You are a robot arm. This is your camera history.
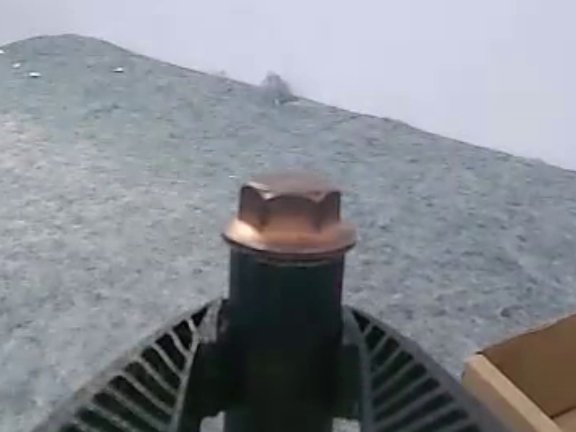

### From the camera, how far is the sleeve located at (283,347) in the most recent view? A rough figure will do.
0.12 m

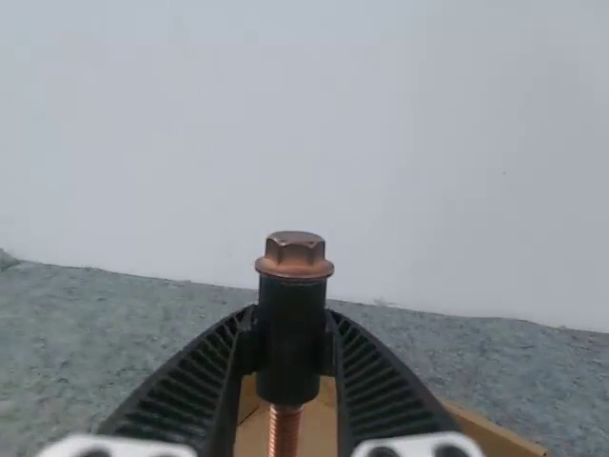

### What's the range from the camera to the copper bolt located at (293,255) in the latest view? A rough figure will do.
0.11 m

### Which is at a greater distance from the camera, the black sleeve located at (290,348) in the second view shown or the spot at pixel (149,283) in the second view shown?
The spot at pixel (149,283) in the second view shown

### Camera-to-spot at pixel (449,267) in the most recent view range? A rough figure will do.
0.41 m

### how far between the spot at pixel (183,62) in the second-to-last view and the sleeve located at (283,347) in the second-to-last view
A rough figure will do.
0.60 m

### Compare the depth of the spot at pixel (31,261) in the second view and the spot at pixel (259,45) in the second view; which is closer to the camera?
The spot at pixel (259,45) in the second view

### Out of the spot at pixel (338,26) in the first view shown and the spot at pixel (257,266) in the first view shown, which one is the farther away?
The spot at pixel (338,26) in the first view shown

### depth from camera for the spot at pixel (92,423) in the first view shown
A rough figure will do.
0.10 m

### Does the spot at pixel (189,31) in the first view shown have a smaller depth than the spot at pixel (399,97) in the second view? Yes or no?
No

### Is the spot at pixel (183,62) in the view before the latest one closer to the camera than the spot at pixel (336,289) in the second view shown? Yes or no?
No

